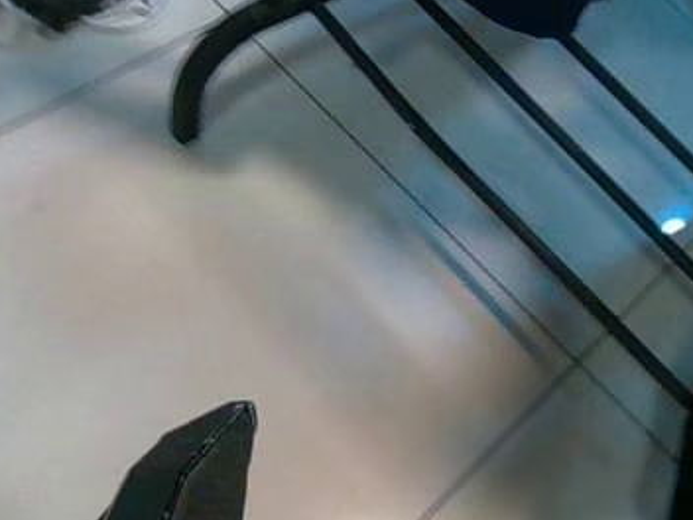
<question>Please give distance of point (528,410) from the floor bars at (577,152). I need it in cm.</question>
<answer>30.4 centimeters</answer>
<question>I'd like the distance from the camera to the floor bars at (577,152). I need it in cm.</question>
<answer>90.6 centimeters</answer>
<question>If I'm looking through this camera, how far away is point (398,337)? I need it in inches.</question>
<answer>32.6 inches</answer>
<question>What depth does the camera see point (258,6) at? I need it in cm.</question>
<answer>80.6 centimeters</answer>
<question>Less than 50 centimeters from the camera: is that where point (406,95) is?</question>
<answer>no</answer>
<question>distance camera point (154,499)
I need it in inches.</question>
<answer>3.3 inches</answer>
